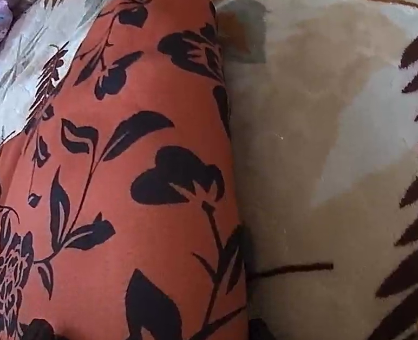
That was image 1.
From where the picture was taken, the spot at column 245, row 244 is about 0.133m away.
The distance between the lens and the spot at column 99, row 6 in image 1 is 0.338m.
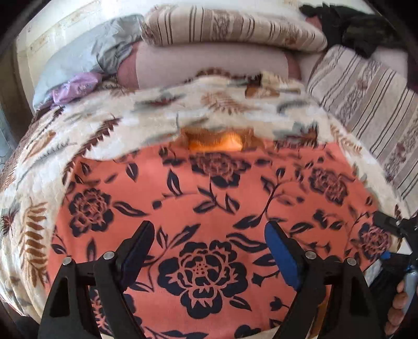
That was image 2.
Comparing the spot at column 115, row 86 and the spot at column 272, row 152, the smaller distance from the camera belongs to the spot at column 272, row 152.
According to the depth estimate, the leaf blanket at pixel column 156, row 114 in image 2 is 0.333m from the camera.
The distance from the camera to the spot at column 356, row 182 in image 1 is 0.117m.
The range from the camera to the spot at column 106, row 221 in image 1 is 0.100m.
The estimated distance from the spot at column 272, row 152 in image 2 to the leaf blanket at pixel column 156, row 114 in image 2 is 0.263m.
